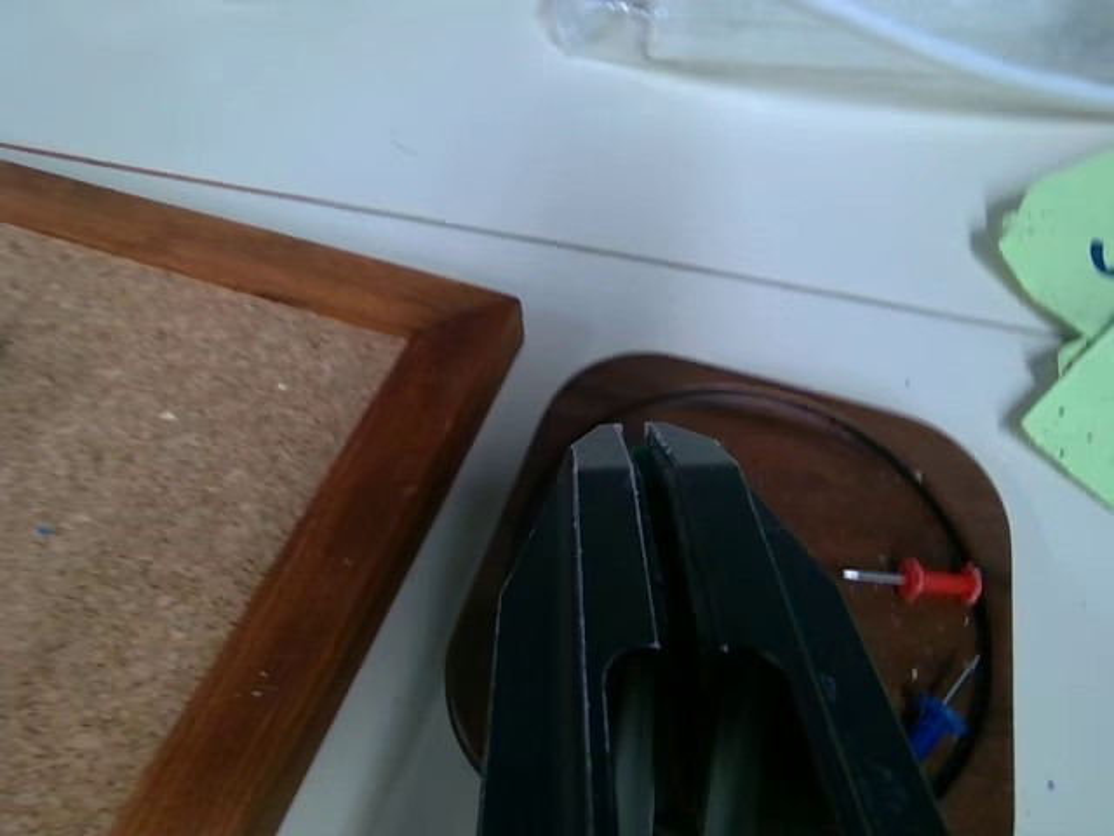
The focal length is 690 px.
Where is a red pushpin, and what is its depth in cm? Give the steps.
Location: (914, 582)
Endpoints: (844, 576), (980, 584)
Size in the image = √((980 − 844)² + (584 − 576)²) = 136 px
True size ≈ 2.5 cm
Depth = focal length × true size ÷ size in the image = 690 × 2.5 ÷ 136 = 12.7 cm
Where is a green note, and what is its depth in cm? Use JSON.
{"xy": [1069, 425], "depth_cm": 15.3}
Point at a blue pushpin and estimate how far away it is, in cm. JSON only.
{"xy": [937, 721], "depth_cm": 11.4}
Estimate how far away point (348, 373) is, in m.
0.152
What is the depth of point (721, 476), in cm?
7.4
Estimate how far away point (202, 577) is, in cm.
12.6
